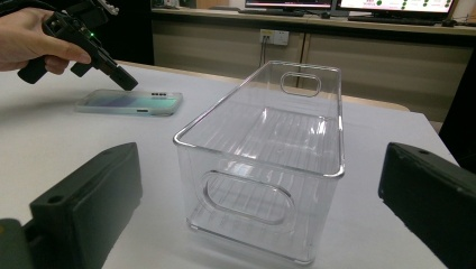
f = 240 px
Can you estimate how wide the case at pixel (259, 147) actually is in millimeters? 102
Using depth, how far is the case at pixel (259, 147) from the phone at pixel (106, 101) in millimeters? 248
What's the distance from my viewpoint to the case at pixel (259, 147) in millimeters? 282
